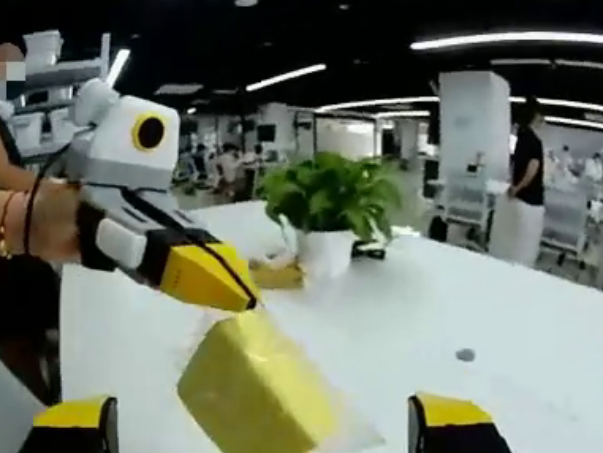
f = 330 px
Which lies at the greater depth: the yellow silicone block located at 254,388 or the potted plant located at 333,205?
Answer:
the potted plant
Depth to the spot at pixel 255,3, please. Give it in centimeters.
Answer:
314.3 cm
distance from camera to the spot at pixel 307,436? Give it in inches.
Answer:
5.4 in
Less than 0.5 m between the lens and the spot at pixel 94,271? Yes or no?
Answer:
no
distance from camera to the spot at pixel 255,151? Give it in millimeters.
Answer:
6009 mm
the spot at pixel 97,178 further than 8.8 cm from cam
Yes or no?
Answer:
yes
